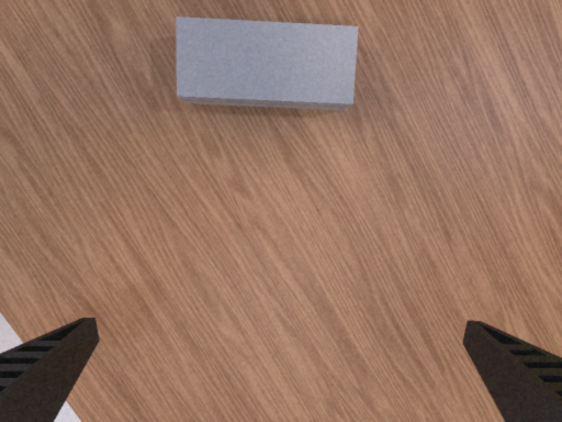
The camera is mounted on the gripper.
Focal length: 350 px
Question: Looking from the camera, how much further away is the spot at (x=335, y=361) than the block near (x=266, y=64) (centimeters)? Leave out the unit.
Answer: 5.9

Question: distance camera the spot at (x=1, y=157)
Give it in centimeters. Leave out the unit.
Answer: 23.1

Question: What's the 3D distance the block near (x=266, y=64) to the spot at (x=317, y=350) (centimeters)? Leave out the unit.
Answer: 19.6

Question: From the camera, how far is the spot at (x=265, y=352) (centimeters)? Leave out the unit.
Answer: 25.7

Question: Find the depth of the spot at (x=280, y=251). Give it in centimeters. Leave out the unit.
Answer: 24.6

